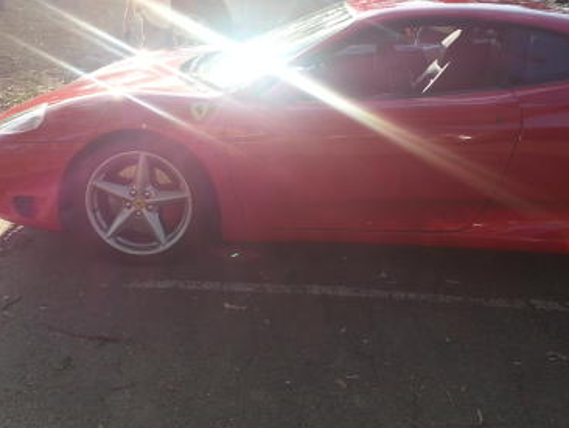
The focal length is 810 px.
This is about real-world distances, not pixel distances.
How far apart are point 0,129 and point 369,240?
1914mm

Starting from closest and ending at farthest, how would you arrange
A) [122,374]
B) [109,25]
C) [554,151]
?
1. [122,374]
2. [554,151]
3. [109,25]

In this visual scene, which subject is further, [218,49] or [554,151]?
[218,49]

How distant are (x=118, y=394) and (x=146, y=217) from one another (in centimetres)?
114

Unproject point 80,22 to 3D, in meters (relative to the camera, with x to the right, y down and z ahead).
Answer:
(-3.17, -2.96, 12.26)

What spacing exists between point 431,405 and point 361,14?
199cm

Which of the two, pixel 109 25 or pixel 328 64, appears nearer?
pixel 328 64

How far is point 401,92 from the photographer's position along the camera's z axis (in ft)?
12.6

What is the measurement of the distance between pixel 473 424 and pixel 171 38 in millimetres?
6639

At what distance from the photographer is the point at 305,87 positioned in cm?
382

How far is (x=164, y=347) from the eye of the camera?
3.29 meters

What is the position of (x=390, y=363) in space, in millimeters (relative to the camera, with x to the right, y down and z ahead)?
(415, 582, 3226)

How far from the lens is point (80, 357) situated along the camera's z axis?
3.20 metres

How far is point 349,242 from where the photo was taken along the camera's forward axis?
388 cm

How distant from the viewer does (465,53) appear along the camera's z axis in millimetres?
3869

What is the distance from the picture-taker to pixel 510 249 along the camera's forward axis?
3845 mm

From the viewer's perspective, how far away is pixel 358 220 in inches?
149

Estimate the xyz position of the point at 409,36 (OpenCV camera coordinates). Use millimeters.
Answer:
(632, -898, 4080)

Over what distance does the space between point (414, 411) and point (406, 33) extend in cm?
196

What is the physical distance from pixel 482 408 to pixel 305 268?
52.4 inches

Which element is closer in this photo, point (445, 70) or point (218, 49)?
point (445, 70)

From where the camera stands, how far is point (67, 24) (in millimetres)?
11910

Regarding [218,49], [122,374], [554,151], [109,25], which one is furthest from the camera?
[109,25]
